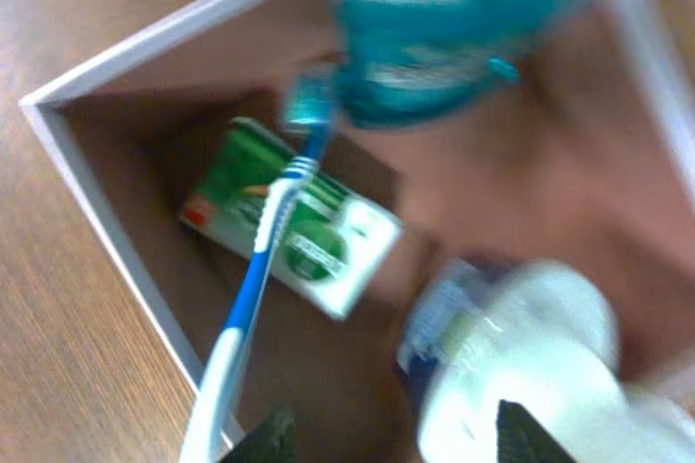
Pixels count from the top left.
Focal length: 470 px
For lining up with the green carton located at [298, 219], which lateral direction is correct for the gripper? left
If only the gripper can move, must it move right to line up with the teal bottle located at [424, 58]? yes
Taking the teal bottle located at [424, 58] as the fixed target, in which direction, right or left, must the white-capped bottle located at [534, 385] travel within the frame? left
